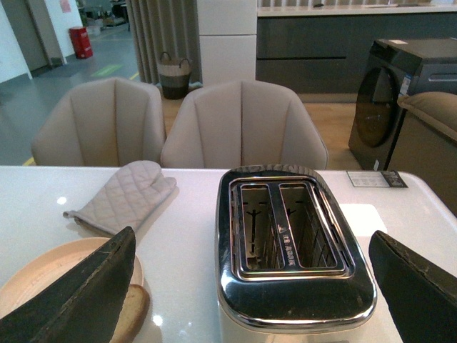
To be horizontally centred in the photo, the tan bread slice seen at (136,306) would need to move right.
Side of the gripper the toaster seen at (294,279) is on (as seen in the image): right
